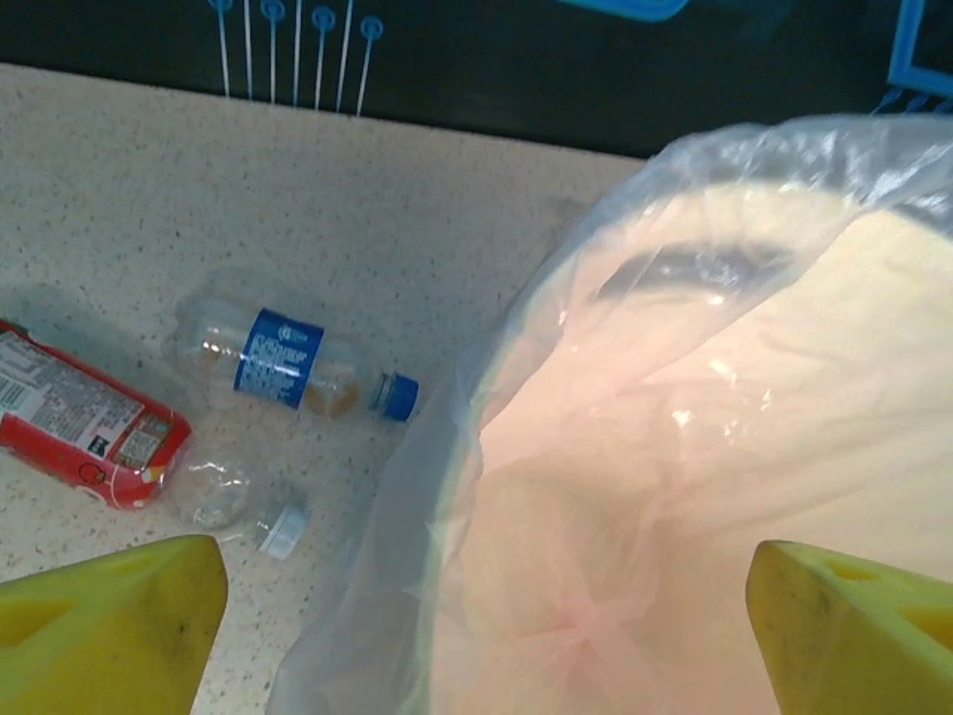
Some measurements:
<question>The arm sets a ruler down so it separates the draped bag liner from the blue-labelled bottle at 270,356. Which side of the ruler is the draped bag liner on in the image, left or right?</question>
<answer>right</answer>
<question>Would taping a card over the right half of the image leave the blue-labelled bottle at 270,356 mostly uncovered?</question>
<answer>yes</answer>
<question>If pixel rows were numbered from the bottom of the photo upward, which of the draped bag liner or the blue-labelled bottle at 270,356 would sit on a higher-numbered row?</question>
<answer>the blue-labelled bottle</answer>
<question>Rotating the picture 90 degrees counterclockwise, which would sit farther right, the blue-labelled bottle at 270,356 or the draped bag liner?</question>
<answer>the draped bag liner</answer>
